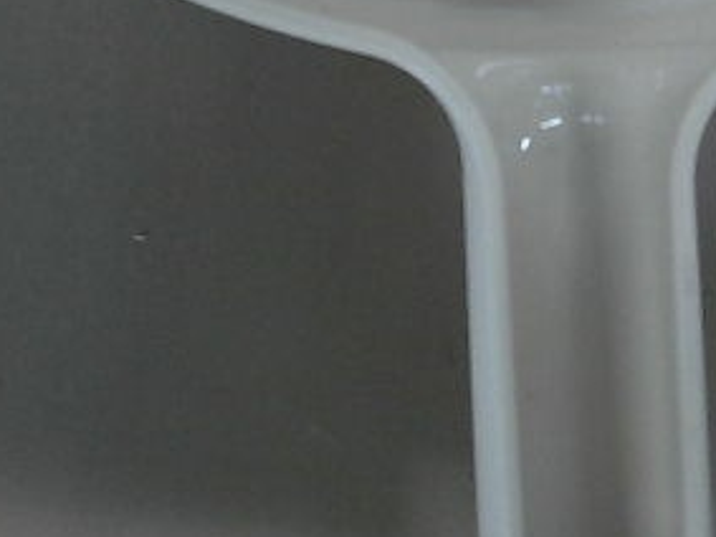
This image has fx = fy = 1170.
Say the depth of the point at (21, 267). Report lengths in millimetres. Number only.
227
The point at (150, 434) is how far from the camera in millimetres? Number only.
230
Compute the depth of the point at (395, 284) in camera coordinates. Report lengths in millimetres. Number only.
223
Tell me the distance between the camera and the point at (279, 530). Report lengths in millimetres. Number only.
231
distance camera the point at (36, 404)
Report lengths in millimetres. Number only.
230
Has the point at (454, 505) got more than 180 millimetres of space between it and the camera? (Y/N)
Y
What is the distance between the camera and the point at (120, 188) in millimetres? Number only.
224
